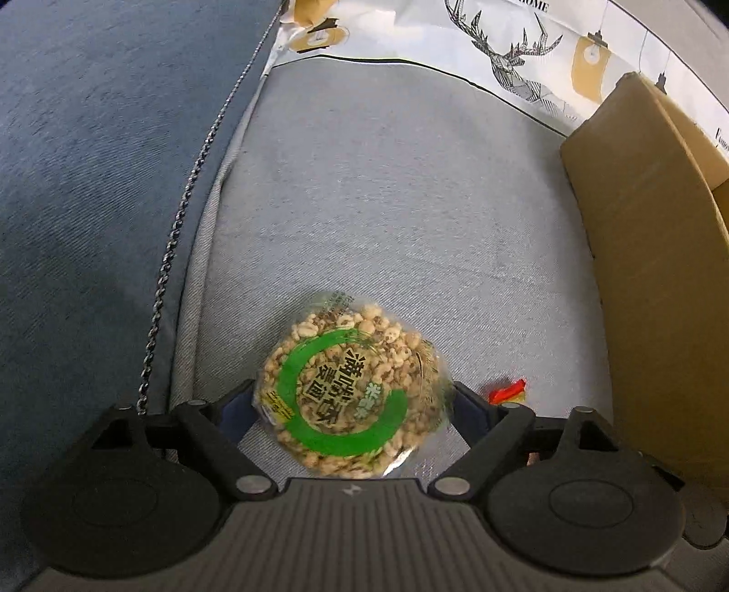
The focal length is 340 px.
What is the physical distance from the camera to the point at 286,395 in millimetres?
125

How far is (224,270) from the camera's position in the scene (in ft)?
0.617

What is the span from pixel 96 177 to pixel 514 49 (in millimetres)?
493

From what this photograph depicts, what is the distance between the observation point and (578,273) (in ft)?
0.750

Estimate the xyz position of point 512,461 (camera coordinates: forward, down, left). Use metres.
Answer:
(0.072, 0.040, -0.040)

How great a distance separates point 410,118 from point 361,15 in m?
0.200

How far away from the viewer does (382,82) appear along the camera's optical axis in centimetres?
25.3

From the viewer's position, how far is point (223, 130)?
0.636ft

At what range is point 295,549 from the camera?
4.2 centimetres

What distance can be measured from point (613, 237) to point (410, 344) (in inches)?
8.38

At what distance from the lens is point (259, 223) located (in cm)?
20.1

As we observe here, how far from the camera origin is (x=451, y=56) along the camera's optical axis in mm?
305

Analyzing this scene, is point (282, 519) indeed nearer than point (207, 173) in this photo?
Yes

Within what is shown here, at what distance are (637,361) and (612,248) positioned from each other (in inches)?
3.67

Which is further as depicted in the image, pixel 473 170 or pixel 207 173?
pixel 473 170

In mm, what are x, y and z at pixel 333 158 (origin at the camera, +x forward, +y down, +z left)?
(225, -104, 15)

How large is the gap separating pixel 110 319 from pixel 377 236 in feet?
0.515

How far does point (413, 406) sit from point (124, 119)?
0.500 feet

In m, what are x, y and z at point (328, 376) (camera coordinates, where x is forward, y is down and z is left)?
(0.126, 0.027, 0.010)

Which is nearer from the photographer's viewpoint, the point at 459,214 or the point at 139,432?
the point at 139,432

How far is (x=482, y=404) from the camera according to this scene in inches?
4.52

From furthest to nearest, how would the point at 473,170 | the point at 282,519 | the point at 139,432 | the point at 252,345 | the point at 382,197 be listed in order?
the point at 473,170, the point at 382,197, the point at 252,345, the point at 139,432, the point at 282,519

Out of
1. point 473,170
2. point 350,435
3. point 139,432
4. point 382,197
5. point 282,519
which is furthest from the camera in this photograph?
point 473,170
